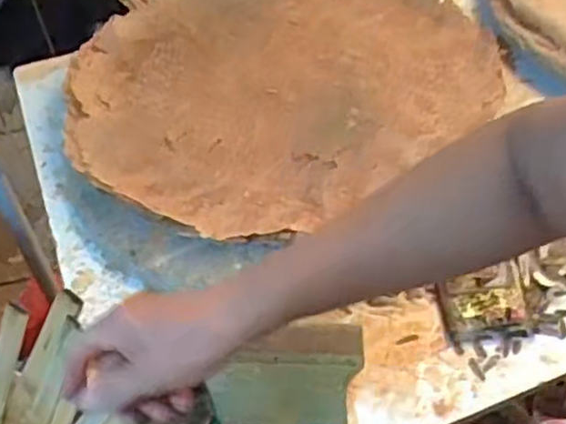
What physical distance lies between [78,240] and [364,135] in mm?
388

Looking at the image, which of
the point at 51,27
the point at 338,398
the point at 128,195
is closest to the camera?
the point at 338,398

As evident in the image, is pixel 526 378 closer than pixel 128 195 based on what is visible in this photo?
Yes

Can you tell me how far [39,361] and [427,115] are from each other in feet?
1.853

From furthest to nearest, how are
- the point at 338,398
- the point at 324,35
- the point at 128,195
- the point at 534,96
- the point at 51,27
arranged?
the point at 51,27
the point at 324,35
the point at 534,96
the point at 128,195
the point at 338,398

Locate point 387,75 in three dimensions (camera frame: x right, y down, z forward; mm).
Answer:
(146, -191, 961)

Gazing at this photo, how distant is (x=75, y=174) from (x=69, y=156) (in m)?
0.027

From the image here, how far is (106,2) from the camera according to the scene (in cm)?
207.3

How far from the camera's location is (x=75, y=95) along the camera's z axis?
0.950 metres

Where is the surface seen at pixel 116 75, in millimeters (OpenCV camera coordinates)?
(-255, -209, 1032)

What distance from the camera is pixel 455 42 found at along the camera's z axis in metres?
1.022

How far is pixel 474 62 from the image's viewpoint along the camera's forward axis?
96.5 centimetres

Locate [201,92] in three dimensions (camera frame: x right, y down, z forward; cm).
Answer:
(-11.9, -17.5, 99.3)

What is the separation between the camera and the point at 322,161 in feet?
2.863

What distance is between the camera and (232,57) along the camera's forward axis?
1.029 m

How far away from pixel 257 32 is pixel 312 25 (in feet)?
0.286

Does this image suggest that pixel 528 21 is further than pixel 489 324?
Yes

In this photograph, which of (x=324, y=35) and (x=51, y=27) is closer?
(x=324, y=35)

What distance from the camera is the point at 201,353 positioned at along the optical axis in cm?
42.8

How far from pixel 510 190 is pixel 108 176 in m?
0.593

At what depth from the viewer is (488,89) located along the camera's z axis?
92.2 centimetres

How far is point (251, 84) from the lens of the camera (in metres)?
0.997

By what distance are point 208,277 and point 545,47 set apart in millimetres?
575
